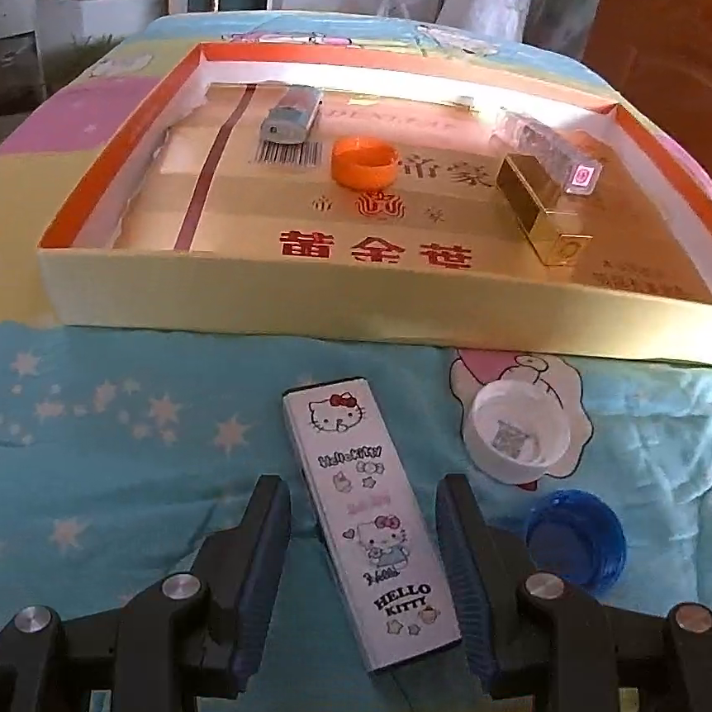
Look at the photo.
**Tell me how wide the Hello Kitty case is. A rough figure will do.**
Side to side, the width of the Hello Kitty case is about 24 mm.

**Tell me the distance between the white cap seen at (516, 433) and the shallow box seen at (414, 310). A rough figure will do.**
A string stretched from the white cap to the shallow box would measure 48 mm.

